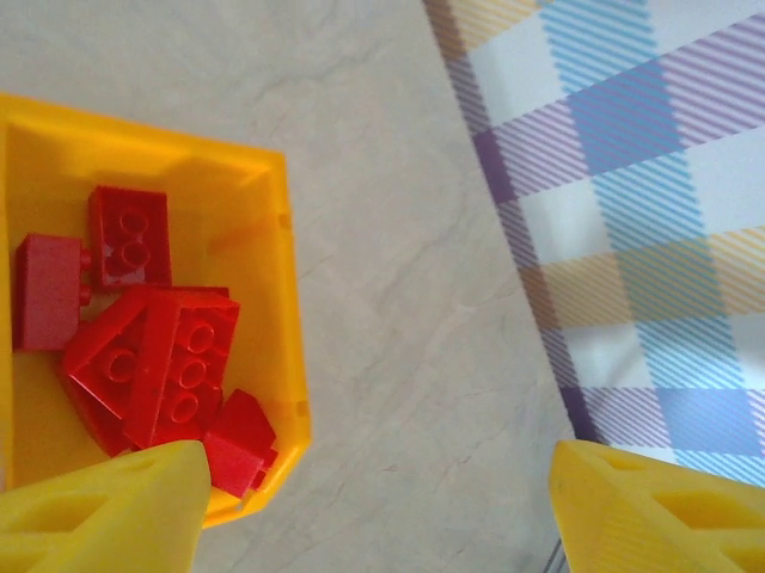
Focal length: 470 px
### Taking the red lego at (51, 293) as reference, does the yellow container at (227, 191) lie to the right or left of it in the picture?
right

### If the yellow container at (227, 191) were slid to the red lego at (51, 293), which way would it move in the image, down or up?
down

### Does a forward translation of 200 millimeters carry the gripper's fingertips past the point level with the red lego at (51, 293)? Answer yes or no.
yes

